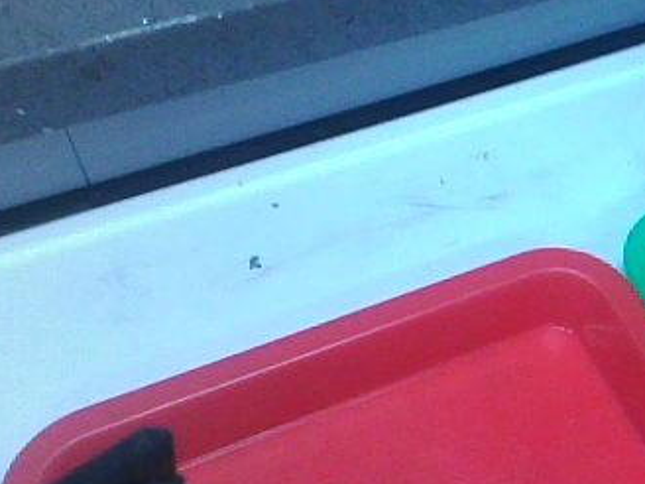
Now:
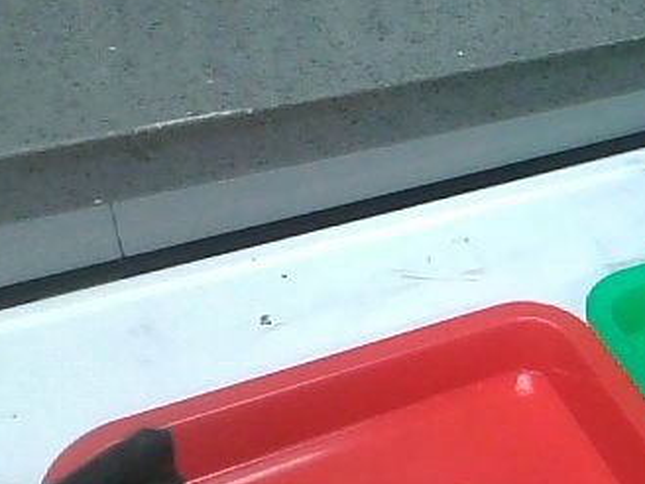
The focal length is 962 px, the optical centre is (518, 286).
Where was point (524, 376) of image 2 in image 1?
[552, 333]
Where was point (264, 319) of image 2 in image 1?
[253, 262]
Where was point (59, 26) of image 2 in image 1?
out of view
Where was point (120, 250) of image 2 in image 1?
[84, 177]
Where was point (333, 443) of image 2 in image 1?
[334, 419]
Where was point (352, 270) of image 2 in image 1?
[354, 194]
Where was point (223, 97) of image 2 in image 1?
out of view
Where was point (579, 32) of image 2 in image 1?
out of view
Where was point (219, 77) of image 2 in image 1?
out of view
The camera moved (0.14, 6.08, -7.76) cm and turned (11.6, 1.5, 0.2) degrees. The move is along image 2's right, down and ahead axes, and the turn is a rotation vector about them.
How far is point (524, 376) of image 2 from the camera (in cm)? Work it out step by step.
Match in image 1: (552, 333)
Lens distortion: small
Without the rotation = (552, 333) rotated by (-11.6, -1.5, -0.2) degrees = (528, 533)
Shift in y = 533 - 376 = 157 px
Pixels from centre = 533 - 286 = 247 px
Depth = (focal length × move down - pixels from centre × move ahead) / shift = (962 × 6.08 - 247 × (-7.76)) / 157 = (5848.96 - (-1916.72)) / 157 = 7765.68 / 157 = 49.5 cm
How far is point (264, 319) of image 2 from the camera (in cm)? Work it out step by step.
Match in image 1: (253, 262)
Lens distortion: small
Without the rotation = (253, 262) rotated by (-11.6, -1.5, -0.2) degrees = (221, 460)
Shift in y = 460 - 319 = 141 px
Pixels from centre = 460 - 286 = 174 px
Depth = (focal length × move down - pixels from centre × move ahead) / shift = (962 × 6.08 - 174 × (-7.76)) / 141 = (5848.96 - (-1350.24)) / 141 = 7199.2 / 141 = 51.1 cm
